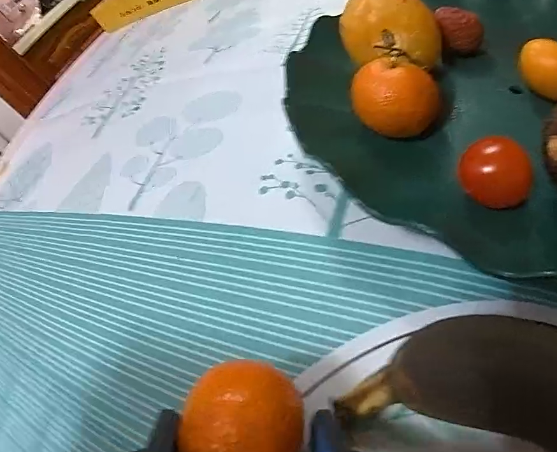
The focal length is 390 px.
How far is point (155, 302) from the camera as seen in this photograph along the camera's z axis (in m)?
0.178

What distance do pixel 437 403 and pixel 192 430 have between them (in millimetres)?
71

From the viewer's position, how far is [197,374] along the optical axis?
148mm

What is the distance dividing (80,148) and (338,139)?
0.238 meters

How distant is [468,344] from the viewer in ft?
0.317

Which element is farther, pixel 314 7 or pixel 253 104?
pixel 314 7

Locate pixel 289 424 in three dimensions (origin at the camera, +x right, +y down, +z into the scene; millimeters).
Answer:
(4, 53, 95)

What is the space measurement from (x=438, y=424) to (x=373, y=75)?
0.141m

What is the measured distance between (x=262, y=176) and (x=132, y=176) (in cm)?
9.7

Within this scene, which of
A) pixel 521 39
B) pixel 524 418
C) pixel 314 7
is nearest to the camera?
pixel 524 418

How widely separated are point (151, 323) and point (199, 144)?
116mm

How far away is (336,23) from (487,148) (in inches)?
5.52

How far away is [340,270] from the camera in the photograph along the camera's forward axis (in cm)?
15.4

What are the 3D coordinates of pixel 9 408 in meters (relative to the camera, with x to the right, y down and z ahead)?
(-0.166, 0.103, 0.177)

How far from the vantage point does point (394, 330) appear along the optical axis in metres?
0.133

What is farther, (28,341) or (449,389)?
(28,341)

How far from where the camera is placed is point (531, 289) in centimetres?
12.2

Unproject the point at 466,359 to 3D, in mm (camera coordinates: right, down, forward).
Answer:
(53, 34, 95)

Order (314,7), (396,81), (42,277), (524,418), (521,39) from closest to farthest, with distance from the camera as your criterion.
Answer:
1. (524,418)
2. (396,81)
3. (521,39)
4. (42,277)
5. (314,7)

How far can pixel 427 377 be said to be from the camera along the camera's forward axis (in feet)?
0.326

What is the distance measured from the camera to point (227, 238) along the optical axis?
18.4cm

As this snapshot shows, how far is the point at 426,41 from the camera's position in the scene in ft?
0.557
